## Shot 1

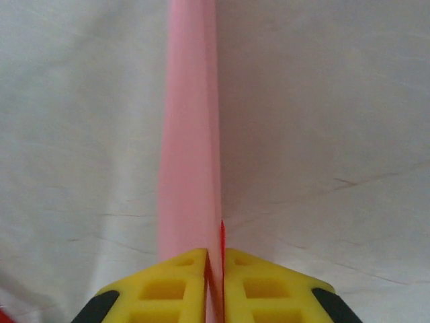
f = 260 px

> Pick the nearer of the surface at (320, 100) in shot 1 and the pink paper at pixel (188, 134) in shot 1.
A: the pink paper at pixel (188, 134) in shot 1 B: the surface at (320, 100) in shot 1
B
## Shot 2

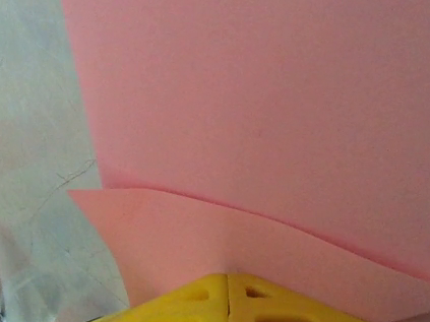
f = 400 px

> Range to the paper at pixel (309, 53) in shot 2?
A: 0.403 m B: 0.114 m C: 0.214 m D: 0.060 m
D
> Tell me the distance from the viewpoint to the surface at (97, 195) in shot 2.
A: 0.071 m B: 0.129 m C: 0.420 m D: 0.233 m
B
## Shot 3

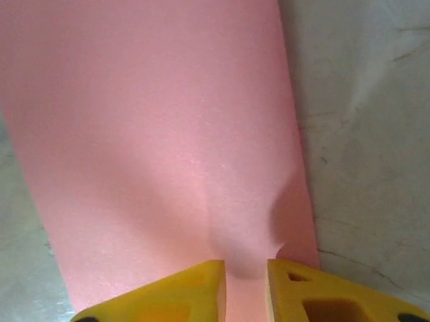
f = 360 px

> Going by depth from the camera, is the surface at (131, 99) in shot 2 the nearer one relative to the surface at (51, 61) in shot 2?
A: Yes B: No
A
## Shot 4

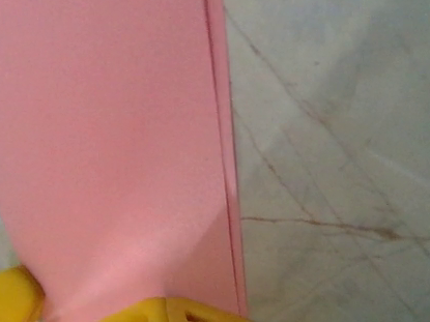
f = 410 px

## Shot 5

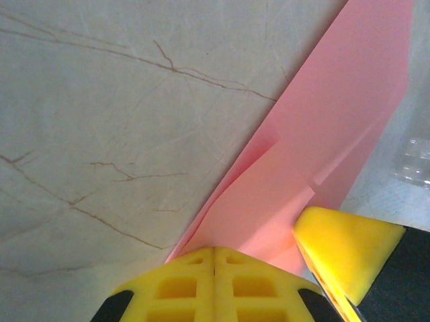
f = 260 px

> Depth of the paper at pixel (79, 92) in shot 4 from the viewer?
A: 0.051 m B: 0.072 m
B
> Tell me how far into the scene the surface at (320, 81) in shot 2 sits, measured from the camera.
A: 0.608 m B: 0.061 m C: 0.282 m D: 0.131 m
B
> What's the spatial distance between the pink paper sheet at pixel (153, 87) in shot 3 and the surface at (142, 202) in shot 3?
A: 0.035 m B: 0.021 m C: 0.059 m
A
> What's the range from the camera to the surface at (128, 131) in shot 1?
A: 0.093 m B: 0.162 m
B
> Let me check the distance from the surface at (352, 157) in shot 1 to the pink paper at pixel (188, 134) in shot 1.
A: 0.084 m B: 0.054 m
A
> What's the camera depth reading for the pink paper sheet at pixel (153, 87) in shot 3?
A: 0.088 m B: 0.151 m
A
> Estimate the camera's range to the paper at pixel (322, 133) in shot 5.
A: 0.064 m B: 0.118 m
B
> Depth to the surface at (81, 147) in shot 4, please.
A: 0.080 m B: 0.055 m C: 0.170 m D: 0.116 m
A
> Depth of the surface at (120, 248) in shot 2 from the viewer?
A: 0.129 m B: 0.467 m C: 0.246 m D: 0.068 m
A
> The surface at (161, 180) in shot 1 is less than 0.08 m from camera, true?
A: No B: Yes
A
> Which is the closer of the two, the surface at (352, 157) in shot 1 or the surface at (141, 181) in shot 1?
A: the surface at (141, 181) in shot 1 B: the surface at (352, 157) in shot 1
B
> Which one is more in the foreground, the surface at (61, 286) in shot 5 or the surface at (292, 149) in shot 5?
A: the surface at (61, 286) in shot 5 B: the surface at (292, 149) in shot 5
A
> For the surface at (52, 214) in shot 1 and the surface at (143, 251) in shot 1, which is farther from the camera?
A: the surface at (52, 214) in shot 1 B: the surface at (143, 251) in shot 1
A
